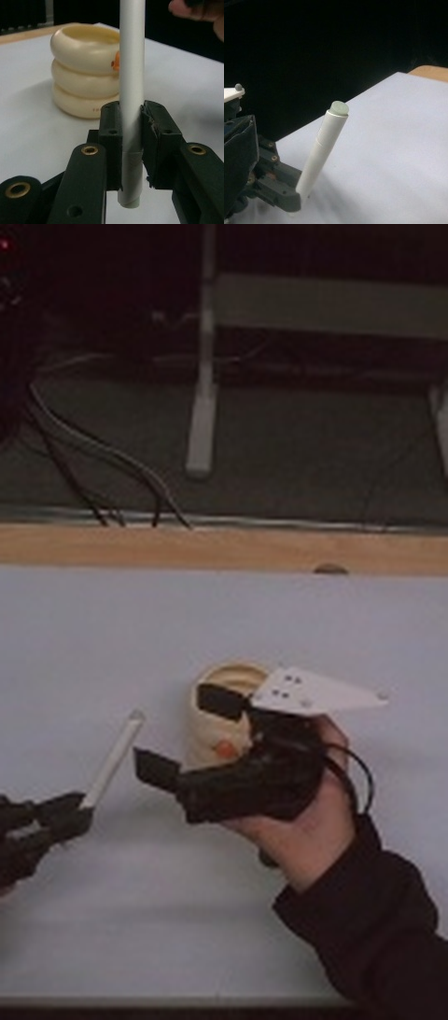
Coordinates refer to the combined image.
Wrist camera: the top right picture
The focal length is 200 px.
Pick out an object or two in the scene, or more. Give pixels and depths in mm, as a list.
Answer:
- tube (323, 149): 136 mm

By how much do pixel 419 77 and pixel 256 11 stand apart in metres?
0.712

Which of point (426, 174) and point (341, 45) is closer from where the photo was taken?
point (426, 174)

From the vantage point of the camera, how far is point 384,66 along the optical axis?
133.5 centimetres

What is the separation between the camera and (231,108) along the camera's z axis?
0.682ft

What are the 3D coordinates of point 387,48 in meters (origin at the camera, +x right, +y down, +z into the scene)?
(0.331, -0.410, 1.299)

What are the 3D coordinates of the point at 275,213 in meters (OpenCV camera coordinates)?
(-0.092, 0.153, 0.304)

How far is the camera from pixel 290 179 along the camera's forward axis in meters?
0.186

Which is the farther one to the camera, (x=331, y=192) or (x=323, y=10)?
(x=323, y=10)

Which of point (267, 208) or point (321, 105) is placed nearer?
point (267, 208)

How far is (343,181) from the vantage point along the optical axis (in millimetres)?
315

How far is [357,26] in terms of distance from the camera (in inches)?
43.77

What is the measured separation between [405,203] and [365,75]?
106.0cm

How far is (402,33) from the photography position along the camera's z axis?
4.414ft

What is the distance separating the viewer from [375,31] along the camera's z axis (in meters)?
1.198

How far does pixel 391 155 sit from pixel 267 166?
0.668 ft

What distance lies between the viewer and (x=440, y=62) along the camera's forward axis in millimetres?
1426

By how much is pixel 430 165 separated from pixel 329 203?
0.154m
